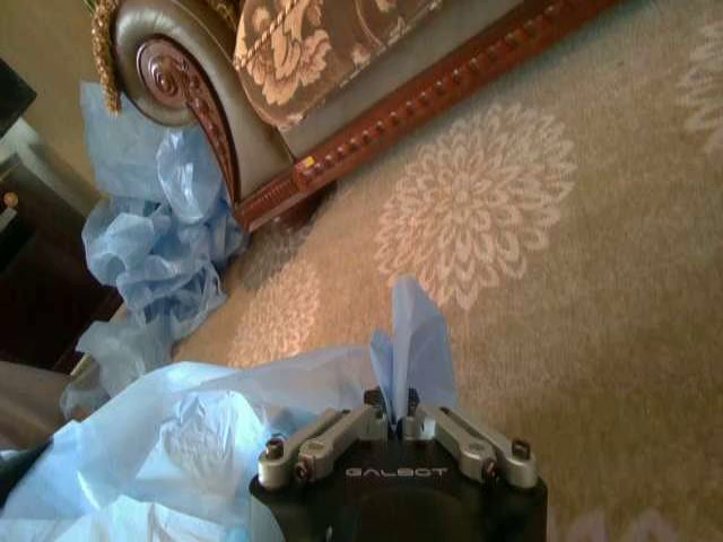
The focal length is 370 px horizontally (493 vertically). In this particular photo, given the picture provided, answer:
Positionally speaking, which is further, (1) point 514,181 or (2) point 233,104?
(2) point 233,104

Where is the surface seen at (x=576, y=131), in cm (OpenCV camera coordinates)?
(41.0, -21.4, 71.1)

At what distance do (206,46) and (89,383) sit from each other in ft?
3.635

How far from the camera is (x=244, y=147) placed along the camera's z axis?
0.989 m

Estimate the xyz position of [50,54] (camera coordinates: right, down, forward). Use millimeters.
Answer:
(-1530, -814, 1777)

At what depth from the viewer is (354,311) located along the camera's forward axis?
0.844 metres

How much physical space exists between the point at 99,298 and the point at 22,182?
53.8cm

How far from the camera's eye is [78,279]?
1897 mm

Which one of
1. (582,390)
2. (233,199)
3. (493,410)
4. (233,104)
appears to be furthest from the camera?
(233,199)

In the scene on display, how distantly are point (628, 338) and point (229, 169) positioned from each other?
0.961 metres

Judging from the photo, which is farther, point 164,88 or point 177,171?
point 177,171

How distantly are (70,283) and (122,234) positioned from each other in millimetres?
1015

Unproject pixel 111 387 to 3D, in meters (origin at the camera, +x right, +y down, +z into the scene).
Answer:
(-0.849, 0.275, 1.222)

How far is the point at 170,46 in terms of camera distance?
0.860 m

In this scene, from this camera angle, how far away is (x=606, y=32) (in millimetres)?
787

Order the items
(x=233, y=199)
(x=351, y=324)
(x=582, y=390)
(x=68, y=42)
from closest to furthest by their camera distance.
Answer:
(x=582, y=390), (x=351, y=324), (x=233, y=199), (x=68, y=42)

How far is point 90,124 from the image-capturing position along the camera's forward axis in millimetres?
1367

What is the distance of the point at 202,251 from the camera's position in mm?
1233

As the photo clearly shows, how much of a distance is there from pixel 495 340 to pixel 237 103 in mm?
735

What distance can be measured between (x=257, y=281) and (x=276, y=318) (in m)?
0.210

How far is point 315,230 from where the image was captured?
43.79 inches

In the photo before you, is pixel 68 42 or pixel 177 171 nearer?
pixel 177 171

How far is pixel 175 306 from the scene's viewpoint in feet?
4.155
